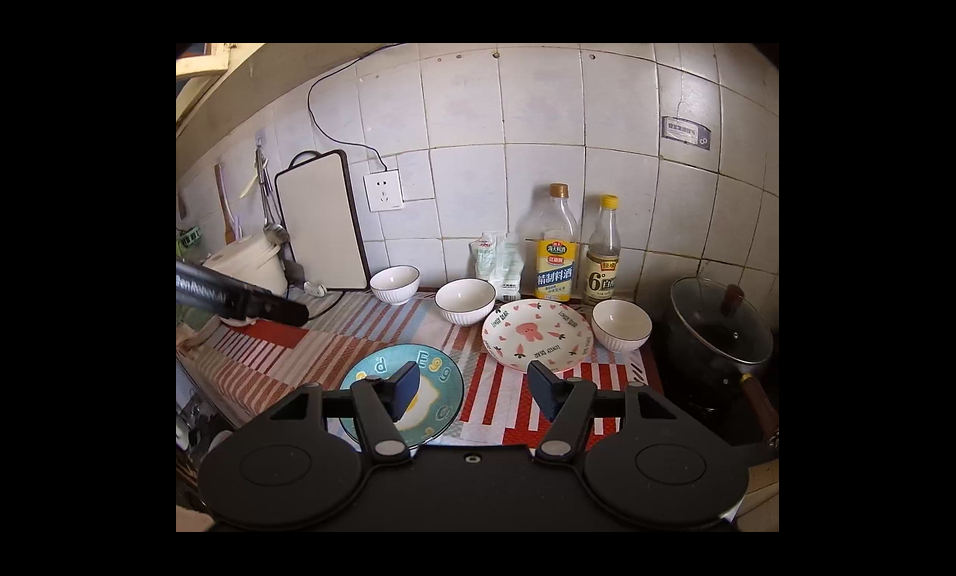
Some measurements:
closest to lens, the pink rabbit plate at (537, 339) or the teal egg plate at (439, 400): teal egg plate
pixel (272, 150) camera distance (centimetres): 53.9
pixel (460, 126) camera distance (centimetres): 45.9
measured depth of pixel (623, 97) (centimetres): 35.0
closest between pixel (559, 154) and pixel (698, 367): pixel (698, 367)
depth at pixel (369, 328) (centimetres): 58.1
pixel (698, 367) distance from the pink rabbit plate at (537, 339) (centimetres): 30.1
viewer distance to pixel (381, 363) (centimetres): 45.5
